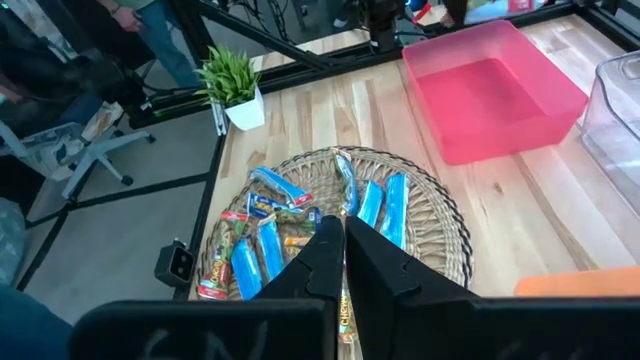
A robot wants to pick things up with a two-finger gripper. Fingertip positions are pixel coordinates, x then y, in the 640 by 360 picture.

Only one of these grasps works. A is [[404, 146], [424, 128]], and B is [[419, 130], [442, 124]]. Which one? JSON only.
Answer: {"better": "B", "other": "finger_hits_object"}

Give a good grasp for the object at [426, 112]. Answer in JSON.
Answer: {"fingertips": [[415, 124], [447, 132]]}

